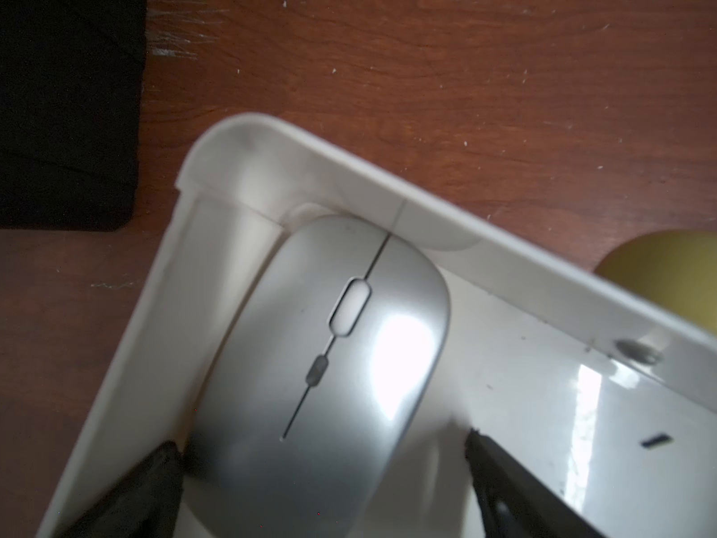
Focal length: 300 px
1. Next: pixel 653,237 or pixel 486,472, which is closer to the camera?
Pixel 486,472
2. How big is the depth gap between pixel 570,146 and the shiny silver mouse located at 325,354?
65 millimeters
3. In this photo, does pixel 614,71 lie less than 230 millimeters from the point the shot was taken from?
Yes
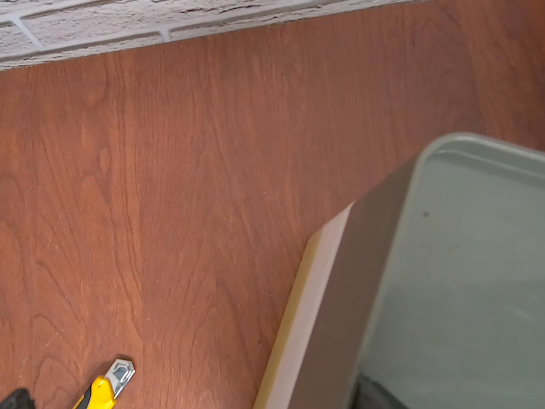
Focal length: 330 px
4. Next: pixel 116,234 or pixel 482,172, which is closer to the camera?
Pixel 482,172
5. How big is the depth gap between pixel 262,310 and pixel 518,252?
184 millimeters
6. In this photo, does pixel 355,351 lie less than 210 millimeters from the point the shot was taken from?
Yes
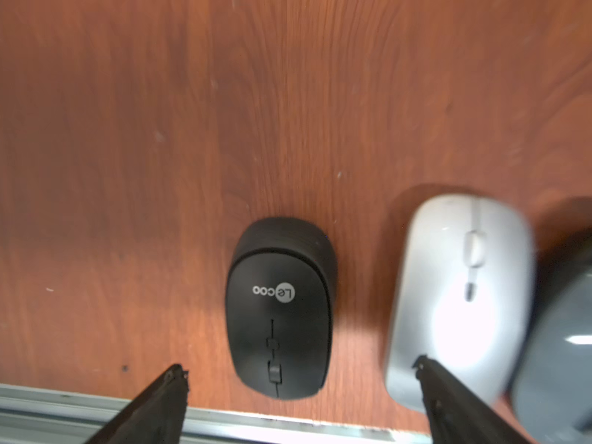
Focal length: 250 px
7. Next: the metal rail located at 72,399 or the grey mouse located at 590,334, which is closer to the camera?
The grey mouse
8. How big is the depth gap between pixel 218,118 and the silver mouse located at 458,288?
38 millimeters
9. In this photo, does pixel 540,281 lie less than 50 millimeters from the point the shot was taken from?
No
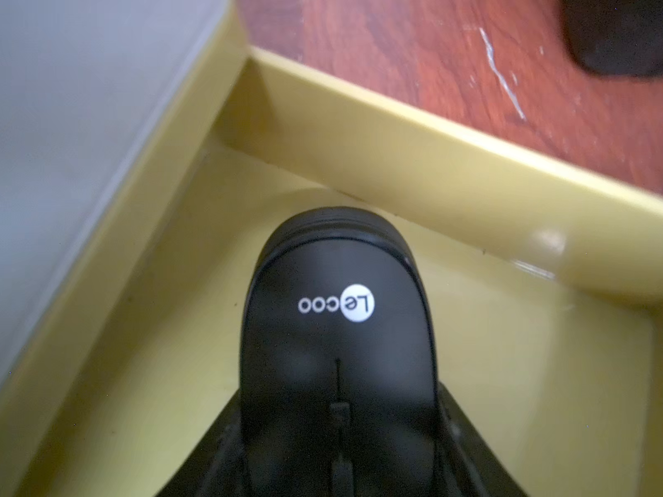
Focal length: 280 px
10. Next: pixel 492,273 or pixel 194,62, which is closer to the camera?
Pixel 194,62
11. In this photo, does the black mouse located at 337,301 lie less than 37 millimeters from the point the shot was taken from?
No
